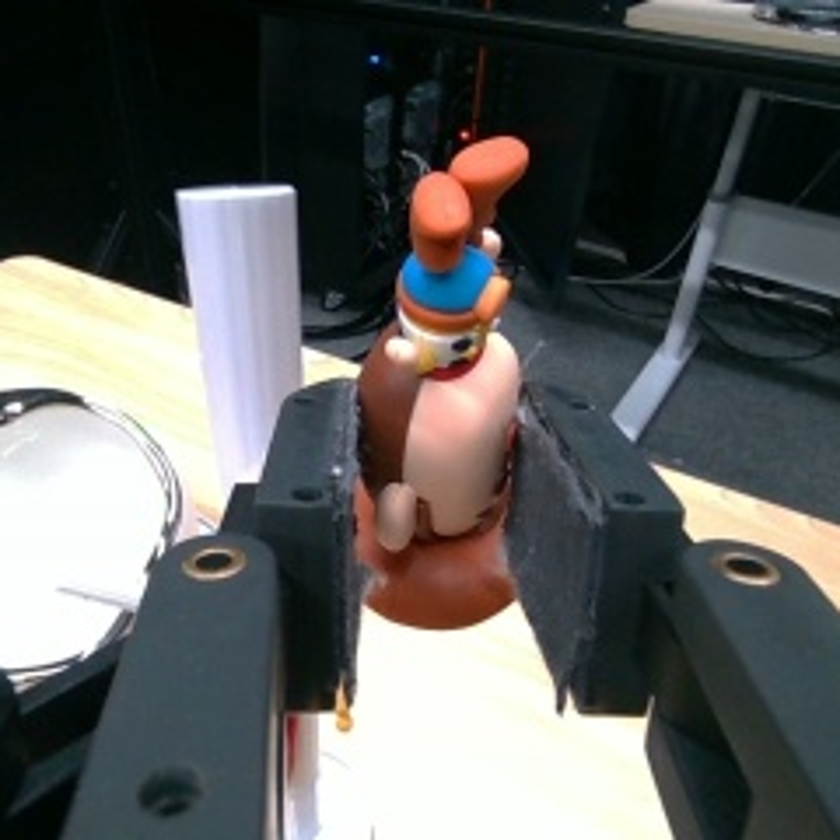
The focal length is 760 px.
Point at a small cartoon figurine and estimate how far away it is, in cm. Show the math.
Position in the image: (439, 376)
Opposite edges: (358, 379), (519, 384)
Span in pixels = √((519 - 358)² + (384 - 379)²) = 161 px
Real span ≈ 2.1 cm
Depth = focal length · real span / span in pixels = 760 · 2.1 / 161 = 9.9 cm
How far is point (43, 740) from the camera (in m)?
0.06
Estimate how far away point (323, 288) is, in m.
1.81
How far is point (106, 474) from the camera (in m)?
0.34
